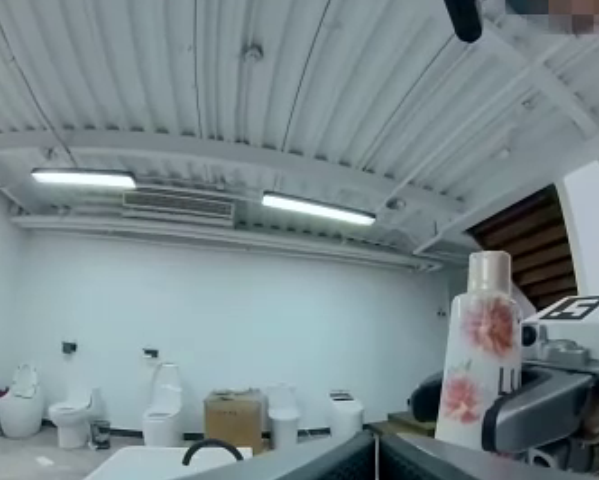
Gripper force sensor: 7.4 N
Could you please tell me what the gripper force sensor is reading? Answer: It reads 7.4 N.
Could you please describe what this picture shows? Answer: A gripper holds a white bottle with a floral print in a bright room with several toilets and a cardboard box along a pale wall.
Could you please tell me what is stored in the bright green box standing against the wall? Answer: The box against the wall is actually brown, not green, and its contents can't be seen.
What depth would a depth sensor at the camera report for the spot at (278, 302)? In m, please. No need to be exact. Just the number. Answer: 4.0
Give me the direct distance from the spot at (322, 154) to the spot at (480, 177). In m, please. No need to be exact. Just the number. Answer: 1.8
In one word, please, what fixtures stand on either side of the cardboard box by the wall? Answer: Toilets
